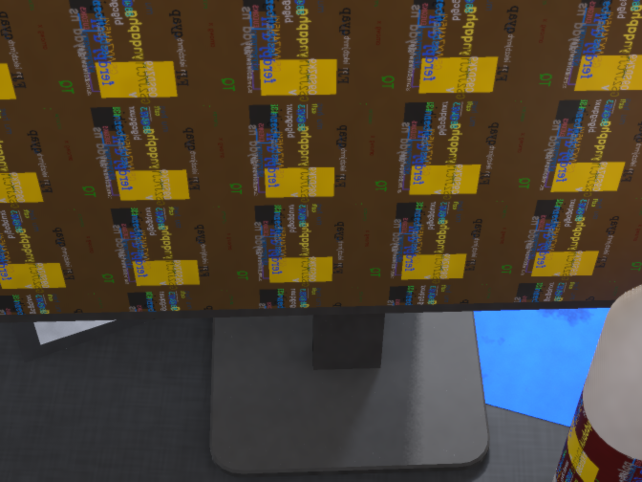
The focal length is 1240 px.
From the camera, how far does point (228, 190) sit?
81.8 centimetres

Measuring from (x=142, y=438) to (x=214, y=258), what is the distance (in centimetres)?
19.2

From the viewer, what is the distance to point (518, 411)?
1000 mm

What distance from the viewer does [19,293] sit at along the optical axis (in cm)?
89.9

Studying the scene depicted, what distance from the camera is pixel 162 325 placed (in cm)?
105.1

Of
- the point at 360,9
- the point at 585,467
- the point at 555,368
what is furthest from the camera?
the point at 555,368

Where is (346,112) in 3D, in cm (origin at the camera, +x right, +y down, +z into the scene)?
(1.6, -7.9, 76.3)

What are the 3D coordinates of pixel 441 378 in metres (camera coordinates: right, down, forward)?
(0.098, 0.111, 1.008)

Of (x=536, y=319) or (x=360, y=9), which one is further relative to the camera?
(x=536, y=319)

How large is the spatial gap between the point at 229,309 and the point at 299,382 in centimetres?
11.4

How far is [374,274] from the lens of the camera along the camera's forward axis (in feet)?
2.94

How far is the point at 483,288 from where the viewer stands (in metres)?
0.91

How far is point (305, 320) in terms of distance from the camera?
104.2 centimetres

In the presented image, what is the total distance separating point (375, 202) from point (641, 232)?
7.58 inches

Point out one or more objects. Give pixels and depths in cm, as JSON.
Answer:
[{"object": "monitor", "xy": [344, 186], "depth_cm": 81.8}]

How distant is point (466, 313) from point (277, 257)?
235mm

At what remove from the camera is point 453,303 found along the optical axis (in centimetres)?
92.8

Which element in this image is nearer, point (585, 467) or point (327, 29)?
point (327, 29)
